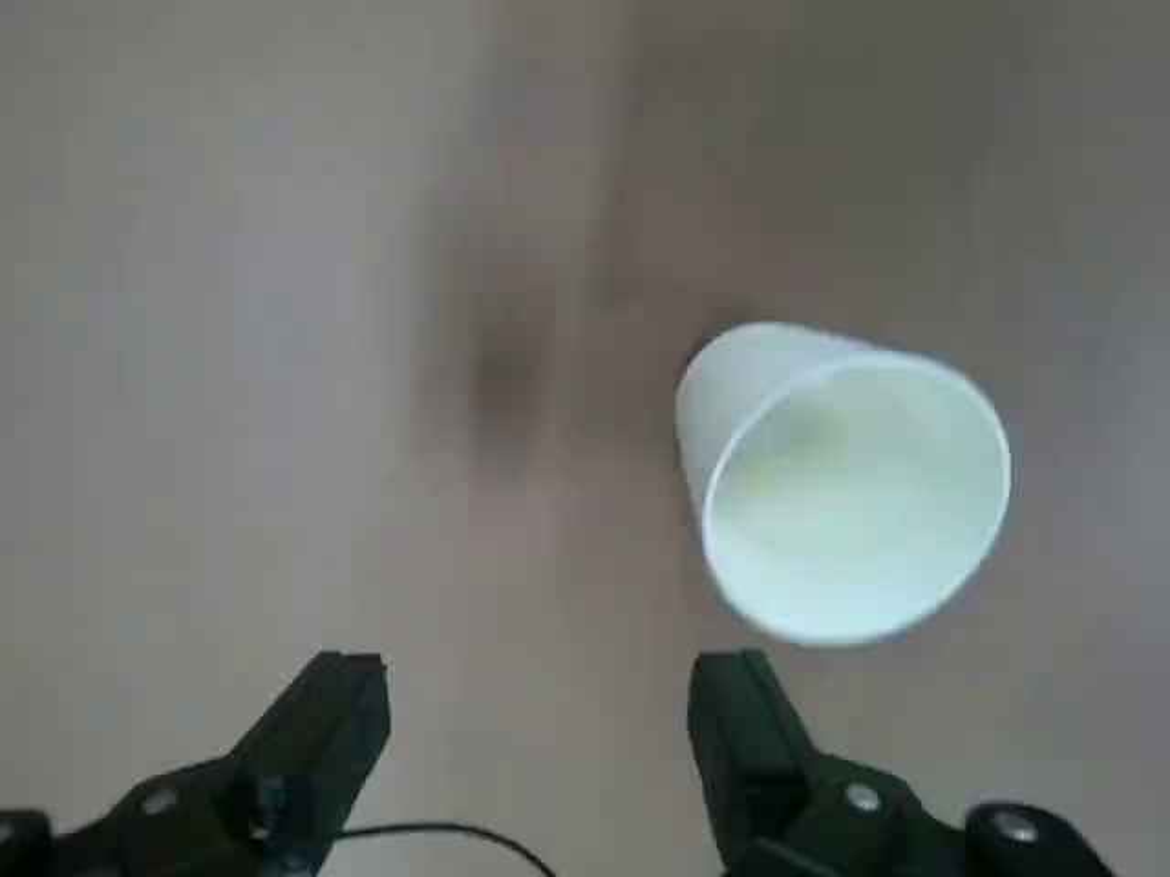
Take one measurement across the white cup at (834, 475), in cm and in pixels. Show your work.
Actual size ≈ 7.7 cm
Edge pixels: (793, 643), (867, 347)
Size in the image = √((867 − 793)² + (643 − 347)²) = 305 px
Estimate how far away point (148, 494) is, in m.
0.234
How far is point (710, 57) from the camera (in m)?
0.203
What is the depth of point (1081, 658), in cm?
30.4
